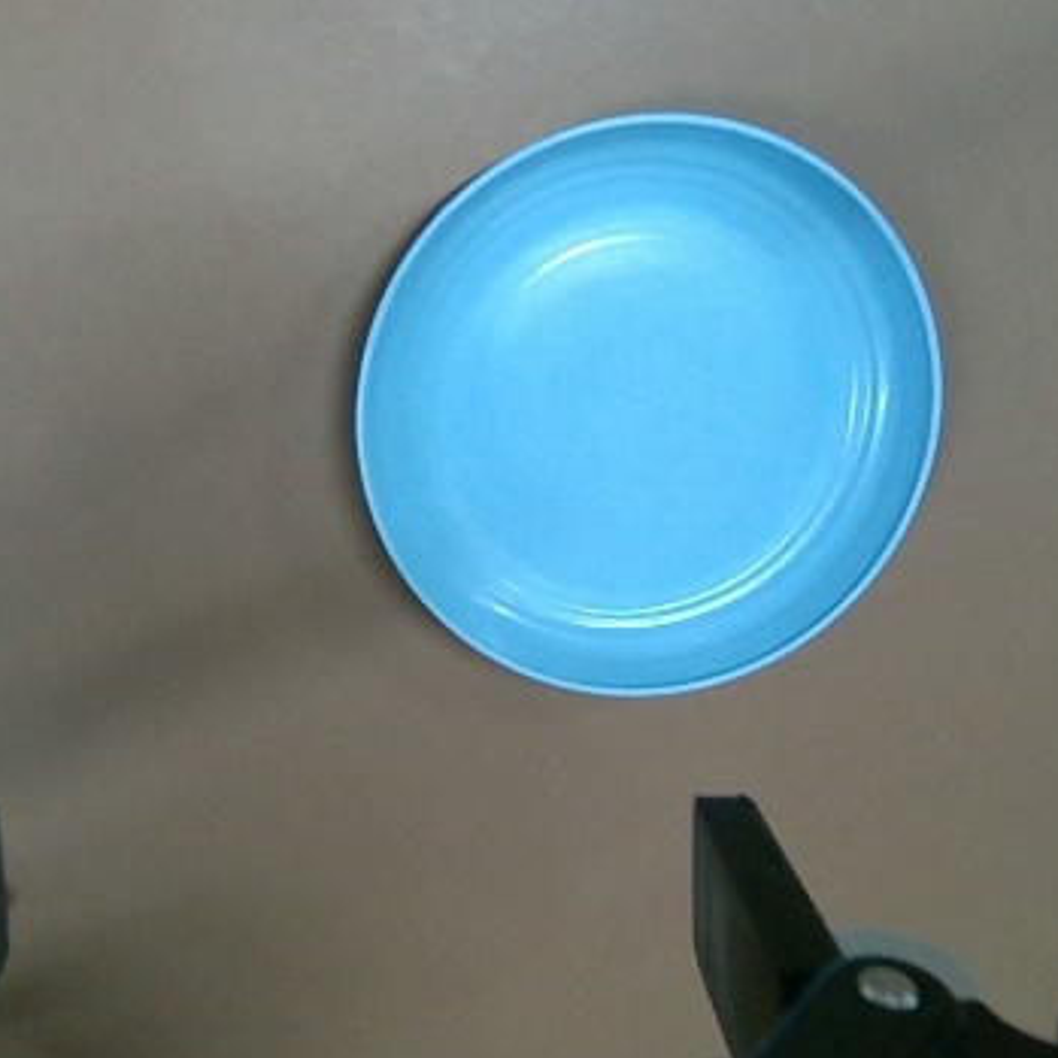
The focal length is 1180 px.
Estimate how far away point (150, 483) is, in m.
0.41
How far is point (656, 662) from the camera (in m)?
0.41
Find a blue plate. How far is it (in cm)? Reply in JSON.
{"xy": [647, 413], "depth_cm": 41.1}
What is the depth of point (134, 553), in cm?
41.0
